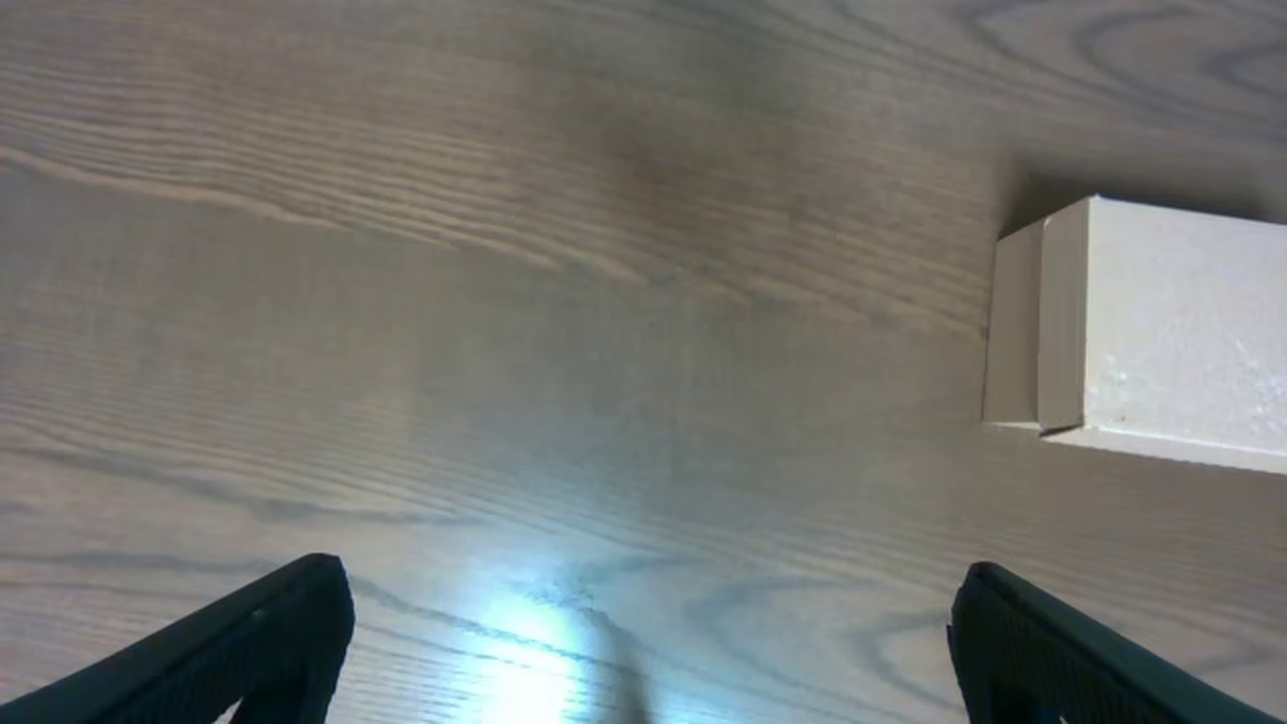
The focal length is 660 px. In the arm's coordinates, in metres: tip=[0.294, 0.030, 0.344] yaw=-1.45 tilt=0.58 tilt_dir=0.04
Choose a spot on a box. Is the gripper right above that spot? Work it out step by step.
Box: pixel (1137, 334)
Going straight down, the gripper lands at: (618, 475)
Gap right in the image ≈ 0.288 m
Gap up in the image ≈ 0.085 m
Image right, in the arm's axes = (cos(yaw), sin(yaw)) = (cos(-1.45), sin(-1.45)) = (0.121, -0.993)
Image up, in the arm's axes = (-sin(yaw), cos(yaw)) = (0.993, 0.121)
Move = gap right · image right + gap up · image up = 0.288 · (0.121, -0.993) + 0.085 · (0.993, 0.121) = (0.119, -0.276) m
Goal = tip + move = (0.294, 0.030) + (0.119, -0.276) = (0.413, -0.246) m
Length of the move = √(0.119² + (-0.276)²) = 0.301 m
Lined up (within 0.02 m)? 0.301 ≥ 0.02, so no
